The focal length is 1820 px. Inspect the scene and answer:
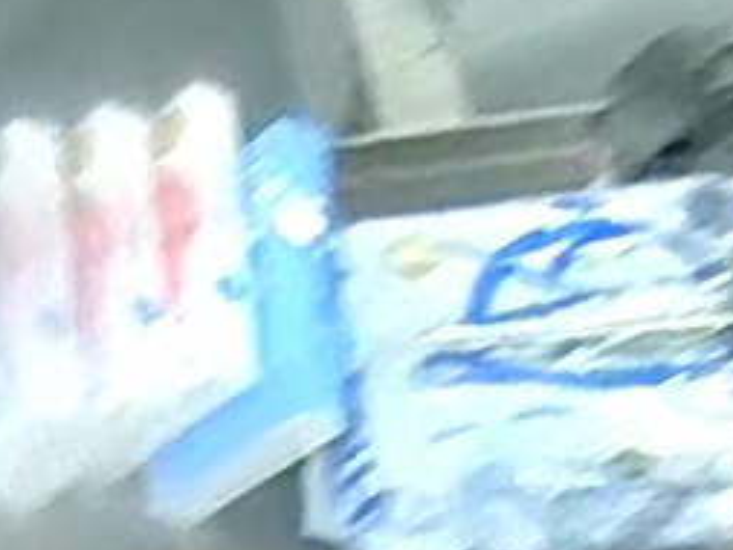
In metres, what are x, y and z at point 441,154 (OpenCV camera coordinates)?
(0.030, -0.048, 0.738)

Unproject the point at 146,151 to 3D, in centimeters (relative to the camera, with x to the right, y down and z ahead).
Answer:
(-7.6, -4.3, 62.6)

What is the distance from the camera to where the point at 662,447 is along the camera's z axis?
0.584 m

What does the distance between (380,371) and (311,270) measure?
0.143 feet

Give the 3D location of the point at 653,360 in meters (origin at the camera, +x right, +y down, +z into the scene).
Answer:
(0.090, 0.027, 0.589)

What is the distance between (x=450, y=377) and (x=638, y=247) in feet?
0.263

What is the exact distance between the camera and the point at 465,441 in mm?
576

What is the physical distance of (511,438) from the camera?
57.9cm

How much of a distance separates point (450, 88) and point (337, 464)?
0.415 metres

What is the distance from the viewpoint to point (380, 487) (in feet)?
1.889

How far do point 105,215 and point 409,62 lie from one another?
38.4cm

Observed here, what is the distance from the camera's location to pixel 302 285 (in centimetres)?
60.0

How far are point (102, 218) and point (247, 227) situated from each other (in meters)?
0.049

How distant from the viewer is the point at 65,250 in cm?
59.1

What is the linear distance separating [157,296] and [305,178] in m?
0.069

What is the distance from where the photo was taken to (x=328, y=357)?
23.12 inches

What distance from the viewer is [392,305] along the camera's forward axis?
1.947ft

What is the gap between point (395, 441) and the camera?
22.72 inches
